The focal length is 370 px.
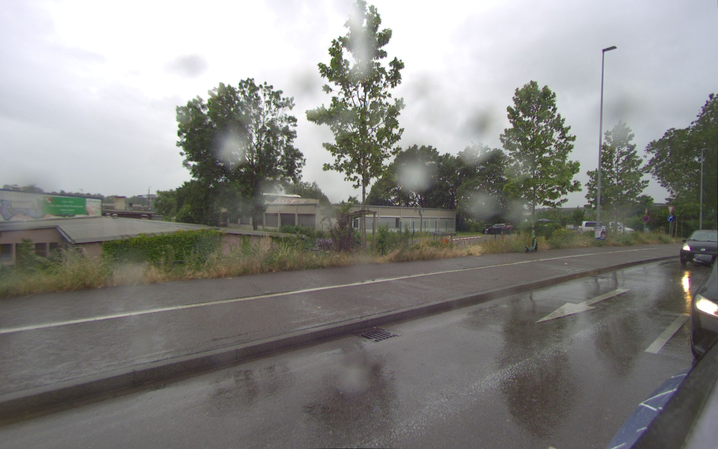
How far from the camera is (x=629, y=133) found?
26.6 meters

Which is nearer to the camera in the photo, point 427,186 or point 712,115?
point 712,115

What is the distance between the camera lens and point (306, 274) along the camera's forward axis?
29.0ft

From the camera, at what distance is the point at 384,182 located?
77.3 meters

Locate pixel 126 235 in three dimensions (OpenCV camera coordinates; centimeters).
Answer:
(-1040, 68, 1693)

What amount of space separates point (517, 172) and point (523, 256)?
7043 mm

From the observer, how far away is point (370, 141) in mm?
13111

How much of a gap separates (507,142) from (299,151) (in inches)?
891

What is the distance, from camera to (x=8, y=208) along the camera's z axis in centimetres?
4204

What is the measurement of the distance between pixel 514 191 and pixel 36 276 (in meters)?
20.1

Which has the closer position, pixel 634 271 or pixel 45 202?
pixel 634 271

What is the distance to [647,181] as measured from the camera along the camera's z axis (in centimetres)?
2681

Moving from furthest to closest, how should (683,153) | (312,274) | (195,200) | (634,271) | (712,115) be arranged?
(683,153) → (712,115) → (195,200) → (634,271) → (312,274)

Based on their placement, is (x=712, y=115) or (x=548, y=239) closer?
(x=548, y=239)

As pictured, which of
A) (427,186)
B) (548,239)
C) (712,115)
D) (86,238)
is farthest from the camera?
(427,186)

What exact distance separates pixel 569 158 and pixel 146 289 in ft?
70.4

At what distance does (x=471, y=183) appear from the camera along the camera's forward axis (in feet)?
205

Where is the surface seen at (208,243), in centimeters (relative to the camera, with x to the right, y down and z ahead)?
(-757, 113, 1927)

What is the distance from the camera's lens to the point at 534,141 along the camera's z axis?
19460mm

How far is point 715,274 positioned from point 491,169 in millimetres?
61031

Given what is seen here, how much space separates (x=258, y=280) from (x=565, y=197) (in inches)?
700

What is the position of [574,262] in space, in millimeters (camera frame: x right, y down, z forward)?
(7874, 1445, 13295)

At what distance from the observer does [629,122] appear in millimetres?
26831
